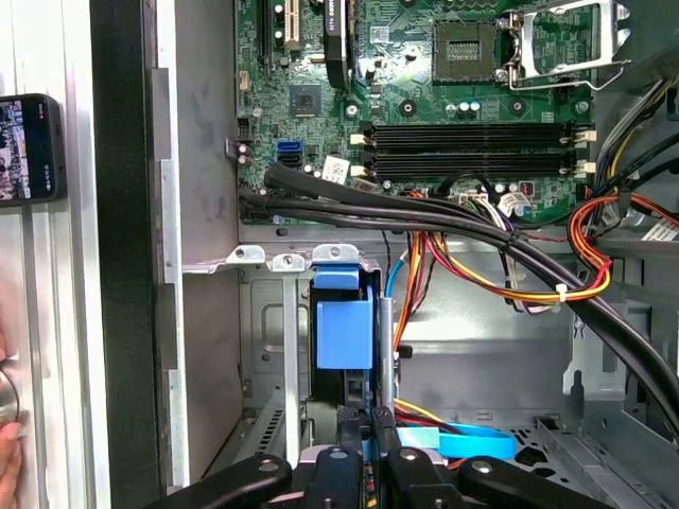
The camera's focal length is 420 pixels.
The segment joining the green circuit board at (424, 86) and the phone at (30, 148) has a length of 29cm.
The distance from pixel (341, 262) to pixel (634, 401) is 28cm.
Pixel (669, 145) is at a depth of 26cm.
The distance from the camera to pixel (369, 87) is 29cm.
